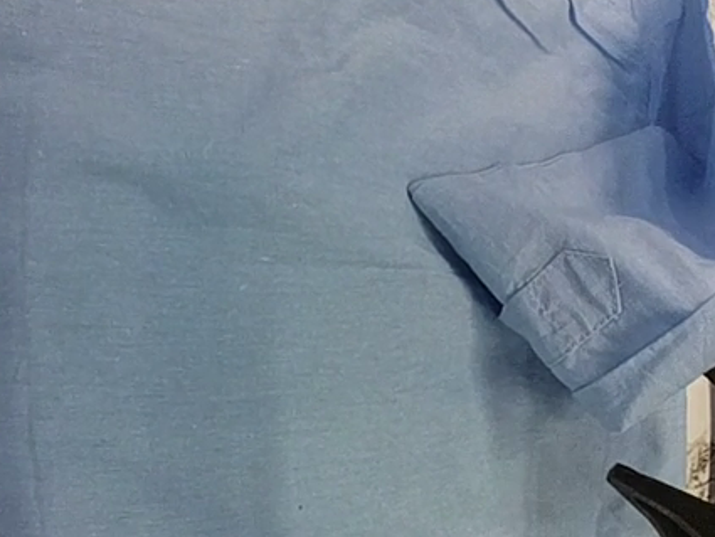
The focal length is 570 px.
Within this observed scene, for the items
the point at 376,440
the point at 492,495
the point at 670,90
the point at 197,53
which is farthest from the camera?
the point at 670,90

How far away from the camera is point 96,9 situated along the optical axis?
15.9cm

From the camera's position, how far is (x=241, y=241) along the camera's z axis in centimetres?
18.1

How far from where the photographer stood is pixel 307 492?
18.3cm

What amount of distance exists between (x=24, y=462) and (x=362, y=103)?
0.555 ft

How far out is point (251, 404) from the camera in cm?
17.7

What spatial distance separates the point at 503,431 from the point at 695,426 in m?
0.208

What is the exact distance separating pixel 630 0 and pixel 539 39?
0.367 feet

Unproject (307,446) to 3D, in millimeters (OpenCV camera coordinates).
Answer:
(-17, 60, 185)

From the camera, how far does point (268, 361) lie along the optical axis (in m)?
0.181

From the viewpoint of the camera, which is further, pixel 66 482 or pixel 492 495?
pixel 492 495

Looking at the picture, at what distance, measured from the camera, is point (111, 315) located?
15.7 cm

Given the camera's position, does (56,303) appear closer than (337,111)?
Yes

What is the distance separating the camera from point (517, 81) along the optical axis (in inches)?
10.73

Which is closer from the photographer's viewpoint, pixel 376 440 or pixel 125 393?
pixel 125 393

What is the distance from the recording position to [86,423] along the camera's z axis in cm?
15.0

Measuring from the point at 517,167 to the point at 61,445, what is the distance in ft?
0.715

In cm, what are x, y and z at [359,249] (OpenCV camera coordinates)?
(0.1, -0.7, 20.3)

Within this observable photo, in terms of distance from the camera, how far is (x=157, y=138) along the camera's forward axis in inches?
6.60

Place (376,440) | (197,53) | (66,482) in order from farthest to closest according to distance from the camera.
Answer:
(376,440) > (197,53) > (66,482)

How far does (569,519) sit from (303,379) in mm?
167

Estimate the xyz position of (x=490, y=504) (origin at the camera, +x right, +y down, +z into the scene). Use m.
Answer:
(0.059, 0.100, 0.226)

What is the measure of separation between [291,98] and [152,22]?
0.055 meters
